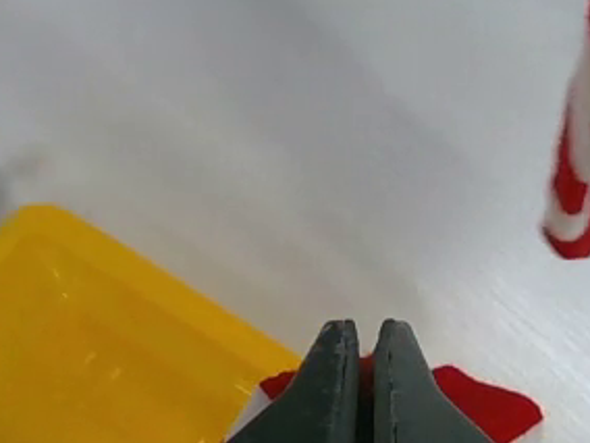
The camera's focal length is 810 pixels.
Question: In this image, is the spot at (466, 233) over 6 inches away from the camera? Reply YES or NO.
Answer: YES

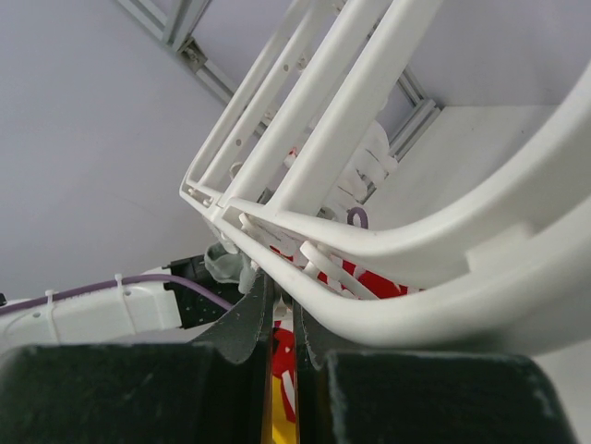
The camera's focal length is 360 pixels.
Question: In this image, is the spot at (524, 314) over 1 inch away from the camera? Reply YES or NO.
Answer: YES

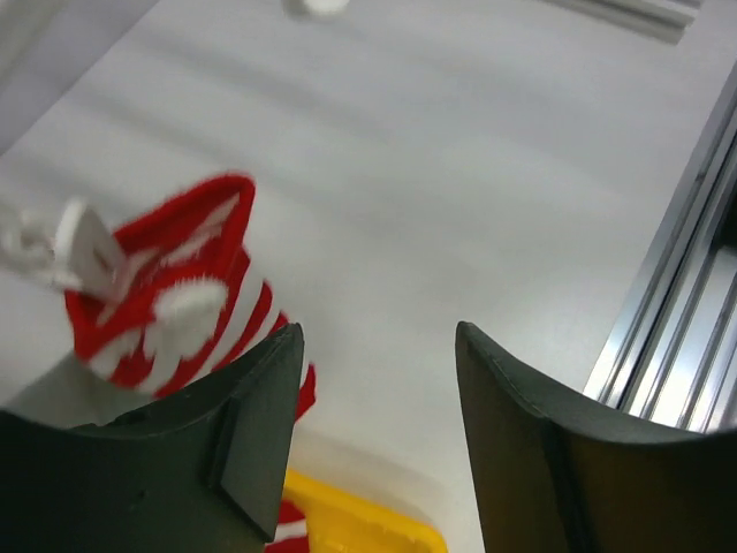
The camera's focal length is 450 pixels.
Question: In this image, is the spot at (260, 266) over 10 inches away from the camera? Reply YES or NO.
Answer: YES

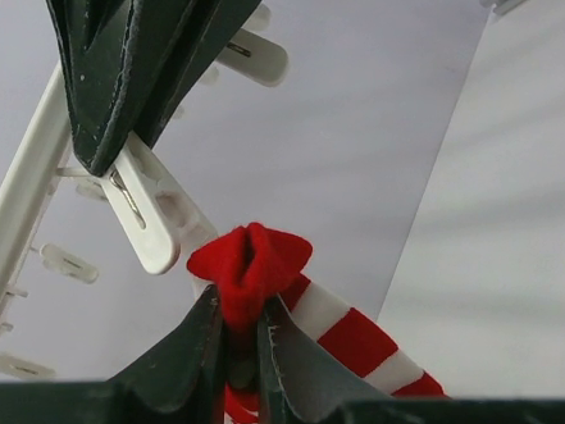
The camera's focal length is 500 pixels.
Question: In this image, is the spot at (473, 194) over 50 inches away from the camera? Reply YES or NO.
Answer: NO

